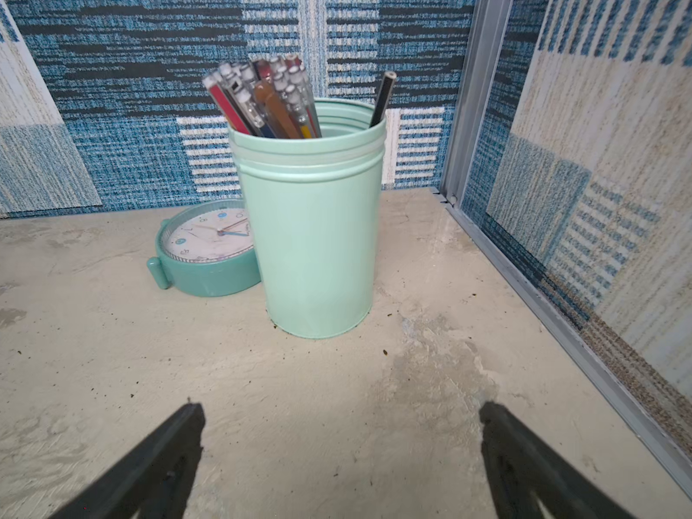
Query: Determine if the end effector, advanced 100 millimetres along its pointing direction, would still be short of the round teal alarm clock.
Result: Yes.
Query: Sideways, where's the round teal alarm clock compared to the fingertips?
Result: The arm's lateral step to align the jaws with the round teal alarm clock is 133 millimetres left.
